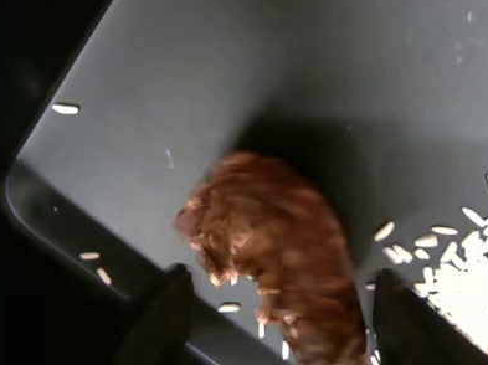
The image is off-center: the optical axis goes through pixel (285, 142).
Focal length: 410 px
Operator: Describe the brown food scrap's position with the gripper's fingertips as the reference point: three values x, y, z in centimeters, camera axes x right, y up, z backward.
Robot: (-0.4, 1.1, 0.6)
